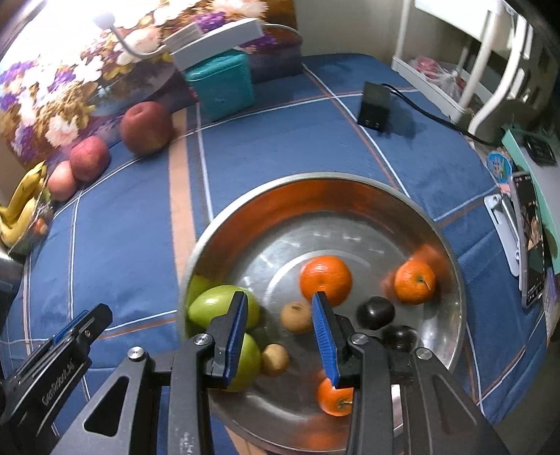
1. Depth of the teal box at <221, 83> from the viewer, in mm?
It's about 228 mm away.
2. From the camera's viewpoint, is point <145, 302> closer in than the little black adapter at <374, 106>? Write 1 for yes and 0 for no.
1
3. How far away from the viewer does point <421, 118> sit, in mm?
That's 259 mm.
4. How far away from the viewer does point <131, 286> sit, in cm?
19.0 cm, roughly.
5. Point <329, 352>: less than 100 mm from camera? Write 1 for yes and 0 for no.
1
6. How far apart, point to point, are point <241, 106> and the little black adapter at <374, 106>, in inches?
About 6.9 in apart.
